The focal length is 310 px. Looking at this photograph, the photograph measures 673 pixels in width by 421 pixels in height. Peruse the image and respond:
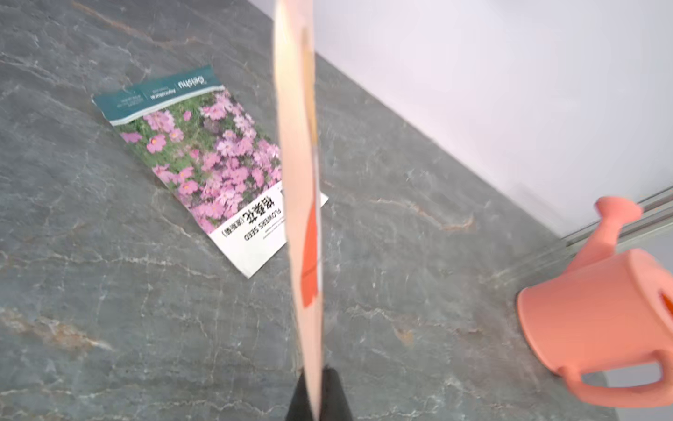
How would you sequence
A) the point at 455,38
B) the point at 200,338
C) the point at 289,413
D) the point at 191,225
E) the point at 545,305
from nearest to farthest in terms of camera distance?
the point at 289,413 < the point at 200,338 < the point at 191,225 < the point at 545,305 < the point at 455,38

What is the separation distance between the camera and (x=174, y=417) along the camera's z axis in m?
0.165

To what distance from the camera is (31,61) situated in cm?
21.8

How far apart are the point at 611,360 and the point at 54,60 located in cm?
55.0

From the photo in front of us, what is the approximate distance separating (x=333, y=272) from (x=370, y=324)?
5.1cm

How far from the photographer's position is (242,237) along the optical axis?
23.4cm

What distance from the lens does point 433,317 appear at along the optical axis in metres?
0.307

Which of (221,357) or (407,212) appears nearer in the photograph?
(221,357)

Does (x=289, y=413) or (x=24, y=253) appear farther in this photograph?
(x=24, y=253)

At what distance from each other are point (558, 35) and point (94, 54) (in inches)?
19.03

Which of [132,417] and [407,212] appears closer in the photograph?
[132,417]

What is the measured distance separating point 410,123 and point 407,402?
0.354m

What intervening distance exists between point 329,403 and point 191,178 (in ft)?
0.692

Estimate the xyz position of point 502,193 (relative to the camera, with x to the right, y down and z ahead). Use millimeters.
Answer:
(266, -26, 530)

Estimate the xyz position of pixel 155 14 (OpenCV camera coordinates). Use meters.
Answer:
(-0.187, -0.189, 0.312)

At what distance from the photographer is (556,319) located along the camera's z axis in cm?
35.4

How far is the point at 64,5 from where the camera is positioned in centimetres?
25.9

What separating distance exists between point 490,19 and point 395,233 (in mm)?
263

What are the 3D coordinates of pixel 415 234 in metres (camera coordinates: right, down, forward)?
(0.086, 0.025, 0.357)

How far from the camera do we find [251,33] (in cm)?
38.4

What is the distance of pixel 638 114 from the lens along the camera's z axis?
42.5 cm

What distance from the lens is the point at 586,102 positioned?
0.426 m

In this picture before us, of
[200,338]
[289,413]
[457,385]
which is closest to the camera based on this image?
[289,413]
